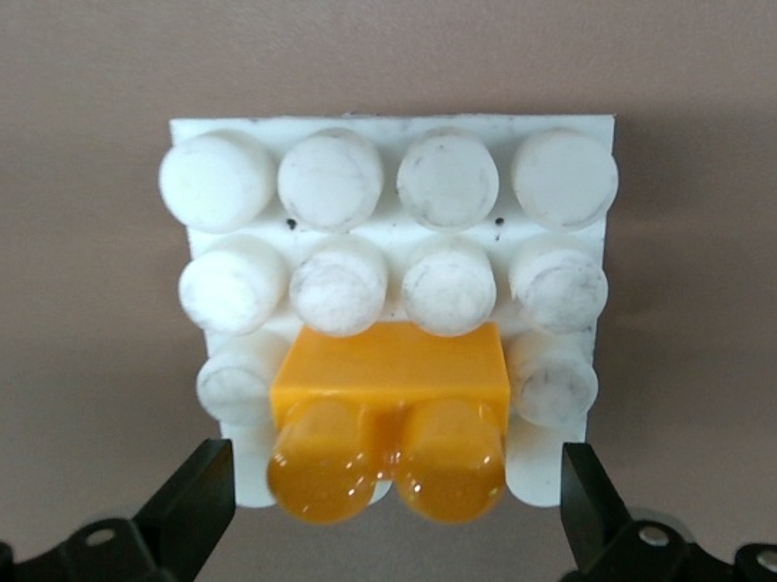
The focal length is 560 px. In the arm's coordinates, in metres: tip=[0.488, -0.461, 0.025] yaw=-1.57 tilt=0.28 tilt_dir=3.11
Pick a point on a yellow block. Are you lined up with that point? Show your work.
Yellow block: pixel (391, 428)
Spot straight below the gripper: (406, 382)
Offset right in the image ≈ -0.001 m
Offset up in the image ≈ 0.023 m, ignoring height (the point only appears below the landing spot because of the viewpoint)
Image right, in the arm's axes = (cos(yaw), sin(yaw)) = (cos(-1.57), sin(-1.57)) = (0.001, -1.000)
Image up, in the arm's axes = (-sin(yaw), cos(yaw)) = (1.000, 0.001)
Move = offset right × image right + offset up × image up = -0.001 × (0.001, -1.000) + 0.023 × (1.000, 0.001) = (0.023, 0.001) m
New position = tip + move = (0.488, -0.461) + (0.023, 0.001) = (0.511, -0.460) m
Length of the move = √(0.023² + 0.001²) = 0.023 m
Lined up (within 0.02 m)? 0.023 ≥ 0.02, so no
